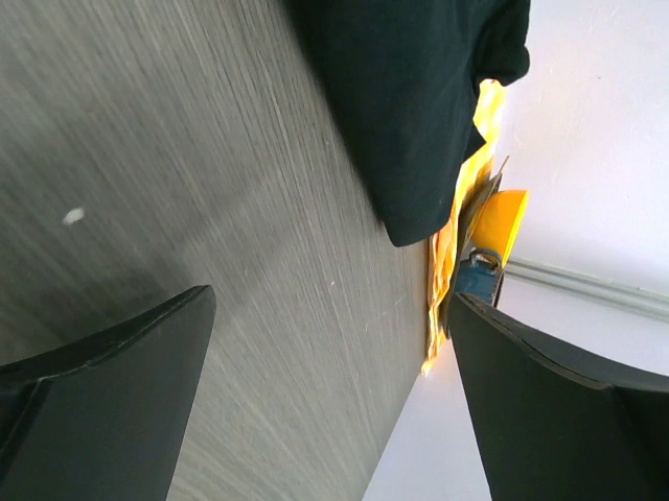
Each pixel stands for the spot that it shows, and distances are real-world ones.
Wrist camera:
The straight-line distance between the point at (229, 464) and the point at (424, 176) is 19.1 centimetres.
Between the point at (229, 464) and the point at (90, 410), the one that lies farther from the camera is the point at (229, 464).
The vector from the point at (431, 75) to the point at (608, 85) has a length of 45.1 centimetres.
